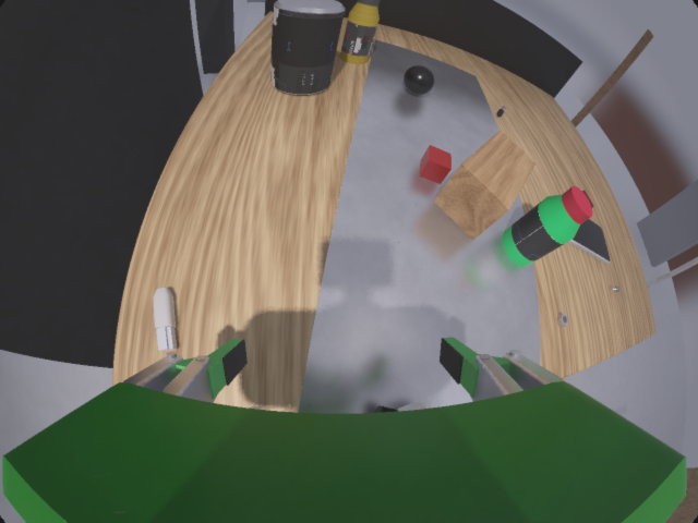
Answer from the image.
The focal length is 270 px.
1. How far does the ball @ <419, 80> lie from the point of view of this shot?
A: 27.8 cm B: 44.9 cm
A
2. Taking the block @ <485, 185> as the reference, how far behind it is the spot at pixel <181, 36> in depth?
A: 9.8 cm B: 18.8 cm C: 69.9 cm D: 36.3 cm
B
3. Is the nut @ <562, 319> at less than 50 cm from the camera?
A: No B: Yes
B
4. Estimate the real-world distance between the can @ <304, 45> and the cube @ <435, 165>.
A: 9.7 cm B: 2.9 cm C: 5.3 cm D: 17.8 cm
D
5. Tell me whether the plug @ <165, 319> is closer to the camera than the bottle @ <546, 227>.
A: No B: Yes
B
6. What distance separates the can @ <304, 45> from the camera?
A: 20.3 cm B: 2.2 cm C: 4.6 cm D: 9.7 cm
A
